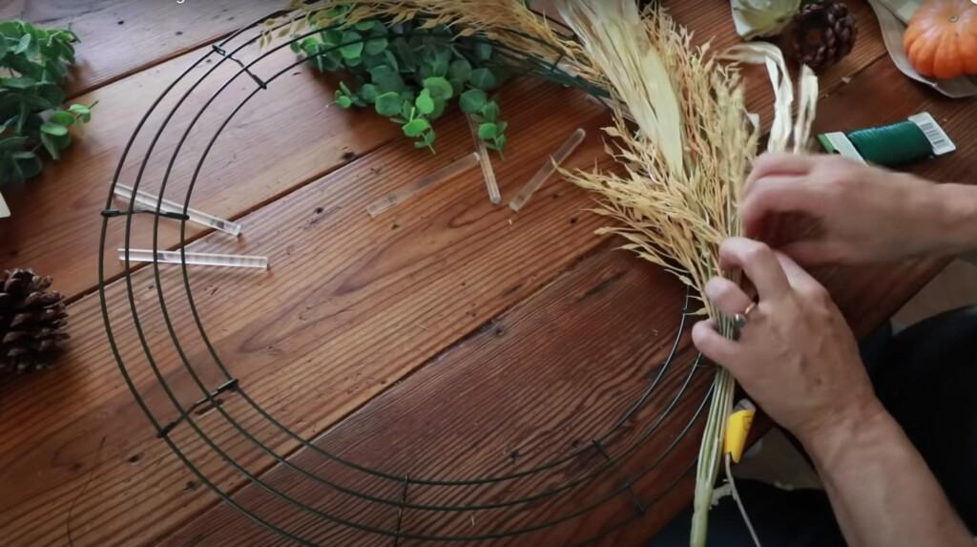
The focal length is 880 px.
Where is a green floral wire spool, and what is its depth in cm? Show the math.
Pixel: (892, 141)
Opposite edges: (823, 145), (951, 140)
Span in the image = √((951 − 823)² + (145 − 140)²) = 128 px
Real span ≈ 10.3 cm
Depth = focal length × real span ÷ span in the image = 880 × 10.3 ÷ 128 = 70.8 cm
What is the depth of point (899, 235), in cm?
61.8
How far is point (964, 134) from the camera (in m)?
0.73
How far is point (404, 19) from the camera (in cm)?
69.5
